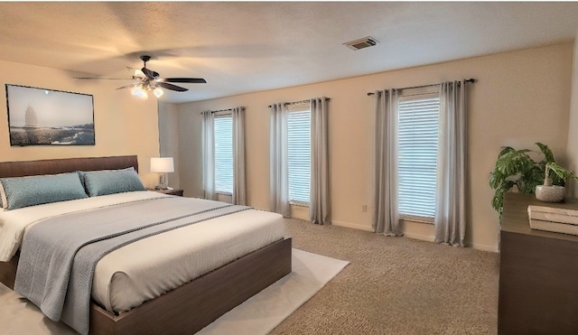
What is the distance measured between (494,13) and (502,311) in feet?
7.28

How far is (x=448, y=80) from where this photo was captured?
3754 mm

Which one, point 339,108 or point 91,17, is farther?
point 339,108

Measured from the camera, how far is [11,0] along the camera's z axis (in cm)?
208

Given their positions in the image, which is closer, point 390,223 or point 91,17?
point 91,17

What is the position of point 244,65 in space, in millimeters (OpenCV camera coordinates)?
(-573, -1308, 3789)

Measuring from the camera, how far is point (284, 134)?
17.3ft

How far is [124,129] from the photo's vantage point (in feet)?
15.3

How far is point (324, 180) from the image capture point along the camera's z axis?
4.78m

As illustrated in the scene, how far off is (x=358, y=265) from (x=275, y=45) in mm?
2509

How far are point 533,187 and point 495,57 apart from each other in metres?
1.56

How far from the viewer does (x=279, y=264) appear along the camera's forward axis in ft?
9.45

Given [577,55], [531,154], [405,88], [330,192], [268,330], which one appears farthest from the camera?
[330,192]

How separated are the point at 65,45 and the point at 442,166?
4490mm

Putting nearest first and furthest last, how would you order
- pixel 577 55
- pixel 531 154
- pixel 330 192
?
pixel 577 55, pixel 531 154, pixel 330 192

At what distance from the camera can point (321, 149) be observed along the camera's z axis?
15.7 feet

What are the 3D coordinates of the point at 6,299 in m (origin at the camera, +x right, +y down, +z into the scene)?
(-2.41, 1.13, 2.53)

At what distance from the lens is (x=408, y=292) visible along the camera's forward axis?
267 centimetres

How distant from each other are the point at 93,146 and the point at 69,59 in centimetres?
132

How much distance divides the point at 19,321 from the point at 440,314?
3216 mm

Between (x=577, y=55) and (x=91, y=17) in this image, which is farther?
(x=577, y=55)

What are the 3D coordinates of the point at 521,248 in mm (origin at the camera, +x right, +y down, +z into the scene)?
(1193, 417, 1517)

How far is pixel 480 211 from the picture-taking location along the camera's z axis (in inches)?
144
